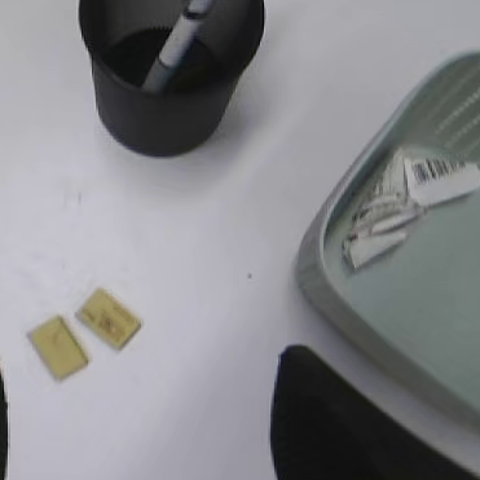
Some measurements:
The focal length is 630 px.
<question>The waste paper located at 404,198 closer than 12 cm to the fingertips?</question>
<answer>No.</answer>
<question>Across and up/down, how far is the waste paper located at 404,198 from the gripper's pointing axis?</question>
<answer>Right by 15.1 cm and down by 4.1 cm.</answer>
